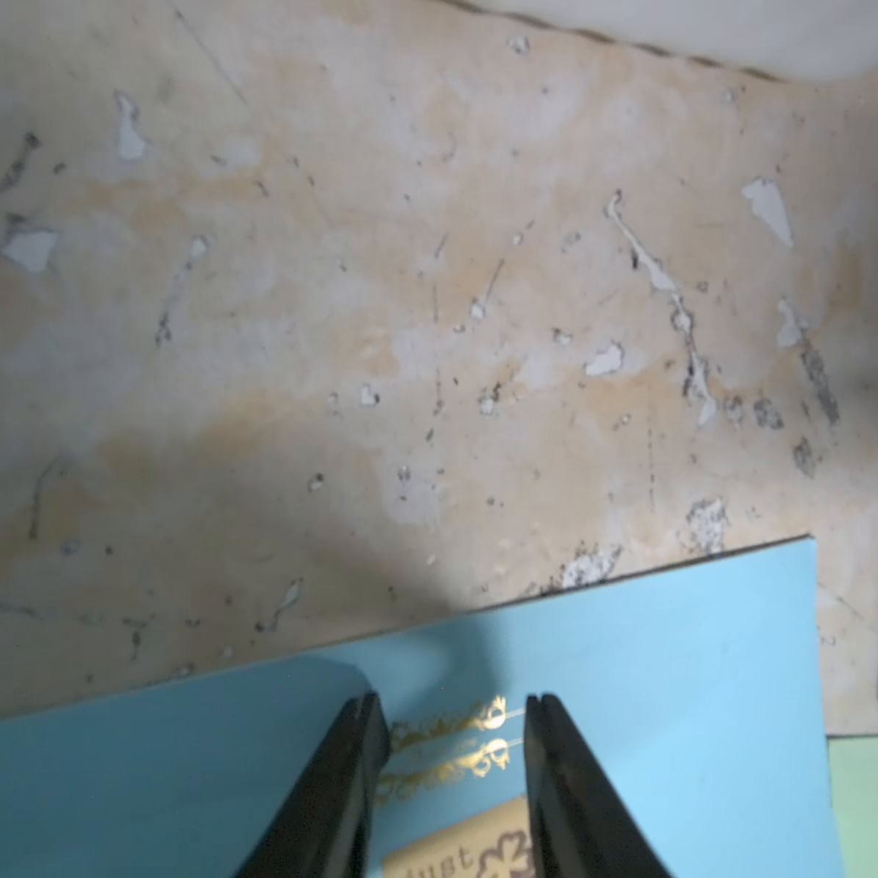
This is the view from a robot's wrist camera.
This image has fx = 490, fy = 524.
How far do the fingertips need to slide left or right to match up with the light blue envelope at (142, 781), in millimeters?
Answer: It's 52 mm left.
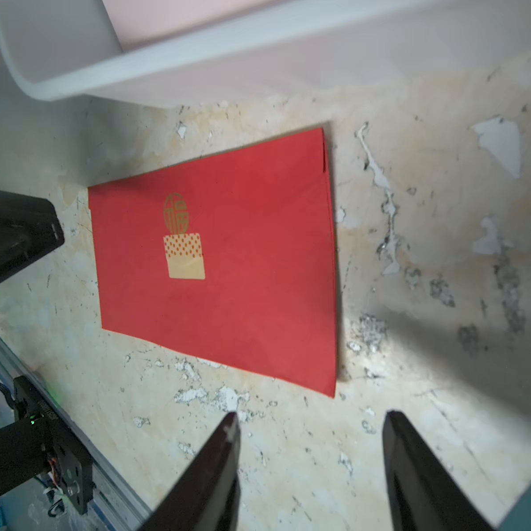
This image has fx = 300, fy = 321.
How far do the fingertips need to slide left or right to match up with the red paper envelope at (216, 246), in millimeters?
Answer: It's 51 mm left.
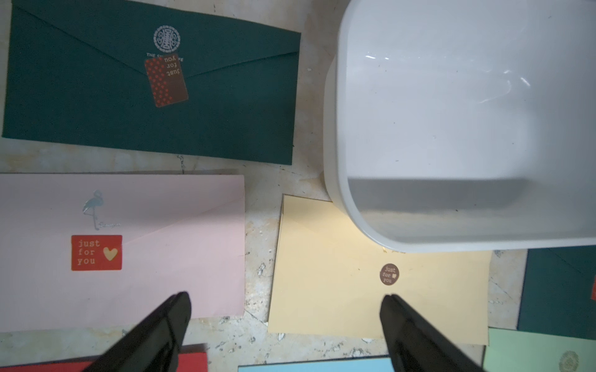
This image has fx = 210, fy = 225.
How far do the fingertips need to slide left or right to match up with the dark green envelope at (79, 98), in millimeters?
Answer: It's 165 mm left.
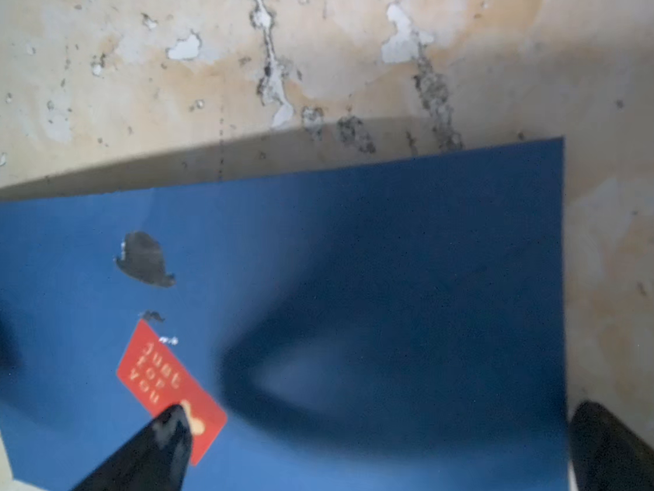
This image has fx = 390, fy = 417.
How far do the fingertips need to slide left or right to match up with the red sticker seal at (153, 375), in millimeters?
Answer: It's 68 mm left.
